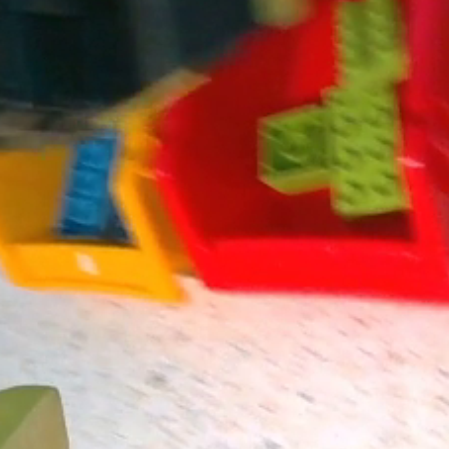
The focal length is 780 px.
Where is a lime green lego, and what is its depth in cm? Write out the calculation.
Position in the image: (291, 137)
Edges: (294, 109), (294, 192)
Size in the image = 192 - 109 = 83 px
Actual size ≈ 3.9 cm
Depth = focal length × actual size / size in the image = 780 × 3.9 / 83 = 36.7 cm
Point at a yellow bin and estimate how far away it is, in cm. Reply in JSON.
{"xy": [14, 188], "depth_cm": 41.2}
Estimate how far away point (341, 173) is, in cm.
34.2
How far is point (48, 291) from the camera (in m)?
0.446
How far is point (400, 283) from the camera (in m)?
0.294
